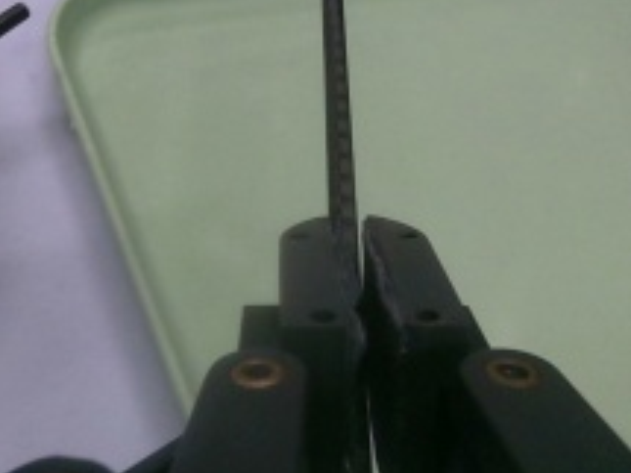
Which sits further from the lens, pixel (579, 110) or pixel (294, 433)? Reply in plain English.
As for pixel (294, 433) and pixel (579, 110), the farther away is pixel (579, 110).

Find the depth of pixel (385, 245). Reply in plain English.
The range from the camera to pixel (385, 245) is 9.7 centimetres.

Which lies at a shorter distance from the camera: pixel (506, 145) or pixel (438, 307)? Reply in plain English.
In this photo, of pixel (506, 145) and pixel (438, 307), the one closer to the camera is pixel (438, 307).

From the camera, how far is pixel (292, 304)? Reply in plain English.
The estimated depth of pixel (292, 304) from the camera is 8.2 centimetres.

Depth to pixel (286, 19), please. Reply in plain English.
The distance from the camera to pixel (286, 19) comes out to 23.4 centimetres.

